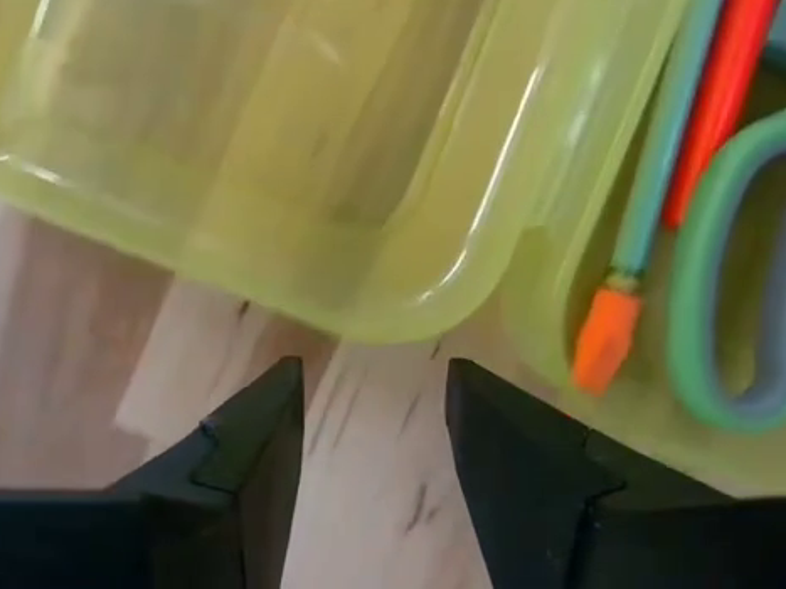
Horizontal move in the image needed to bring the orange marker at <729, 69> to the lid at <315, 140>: left.
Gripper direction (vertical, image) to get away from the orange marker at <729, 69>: down.
